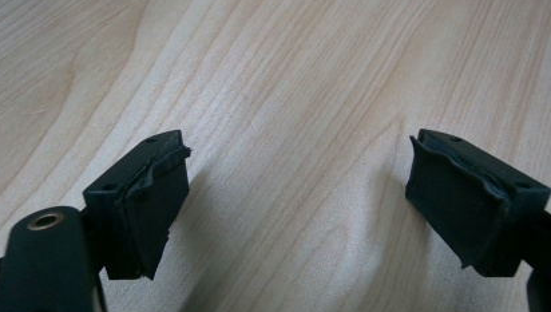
[INFO] depth at the surface at (482, 71): 12.3 cm
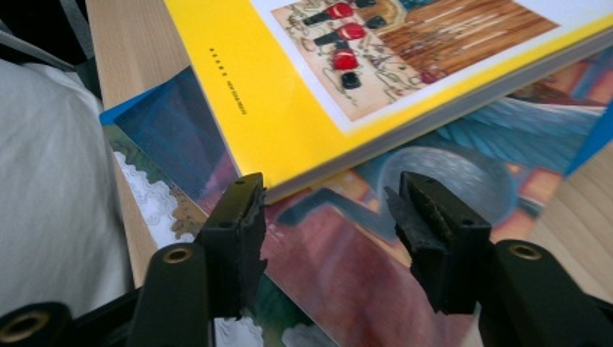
[INFO] depth at the surface at (275, 86): 13.7 cm
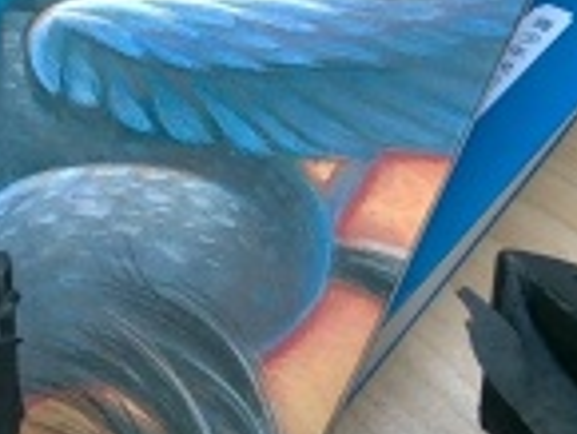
[INFO] depth at the surface at (41, 272): 11.7 cm
